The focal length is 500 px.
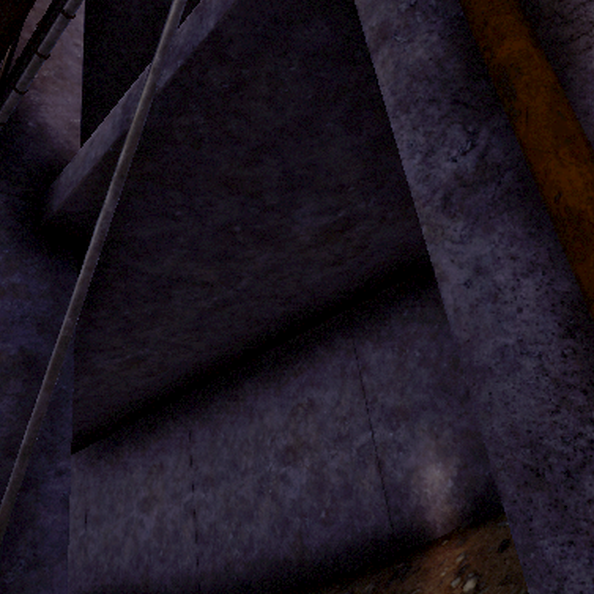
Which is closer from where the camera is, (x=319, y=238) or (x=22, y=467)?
(x=22, y=467)

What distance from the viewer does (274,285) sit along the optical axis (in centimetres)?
583

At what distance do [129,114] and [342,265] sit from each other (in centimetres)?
289

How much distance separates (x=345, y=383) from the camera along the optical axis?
22.2 ft

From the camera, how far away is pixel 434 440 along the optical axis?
563 centimetres

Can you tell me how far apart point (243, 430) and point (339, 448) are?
2055 mm

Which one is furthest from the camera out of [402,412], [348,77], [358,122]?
[402,412]

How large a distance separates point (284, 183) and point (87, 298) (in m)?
2.55

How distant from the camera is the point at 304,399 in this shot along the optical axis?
7301mm

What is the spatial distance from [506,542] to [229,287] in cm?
361

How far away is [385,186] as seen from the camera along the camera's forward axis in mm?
4253

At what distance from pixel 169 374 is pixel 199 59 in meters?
6.12

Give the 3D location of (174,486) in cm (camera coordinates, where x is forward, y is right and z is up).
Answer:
(941, -202, -323)

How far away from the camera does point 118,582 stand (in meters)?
10.3

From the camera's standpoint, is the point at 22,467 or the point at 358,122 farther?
the point at 358,122

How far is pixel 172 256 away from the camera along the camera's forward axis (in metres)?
4.86

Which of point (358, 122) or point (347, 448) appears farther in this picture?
point (347, 448)

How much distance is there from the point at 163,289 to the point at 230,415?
12.0 feet

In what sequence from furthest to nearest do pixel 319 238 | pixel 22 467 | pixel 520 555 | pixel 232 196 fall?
1. pixel 319 238
2. pixel 232 196
3. pixel 22 467
4. pixel 520 555

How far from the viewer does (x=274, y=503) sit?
745 cm

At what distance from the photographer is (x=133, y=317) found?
6.03m

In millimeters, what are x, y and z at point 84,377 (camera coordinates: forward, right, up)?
(7706, -2879, -1085)

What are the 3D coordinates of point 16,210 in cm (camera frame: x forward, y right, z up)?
(422, -210, 68)
